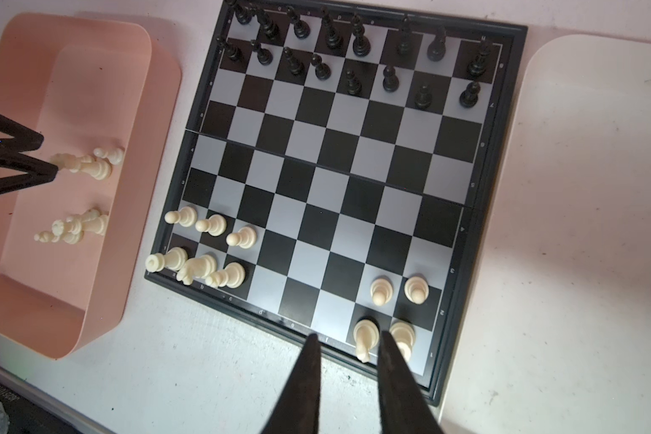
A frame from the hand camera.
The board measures two hundred forty-eight millimetres across.
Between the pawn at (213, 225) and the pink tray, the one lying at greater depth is the pink tray.
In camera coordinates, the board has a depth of two hundred twelve millimetres.
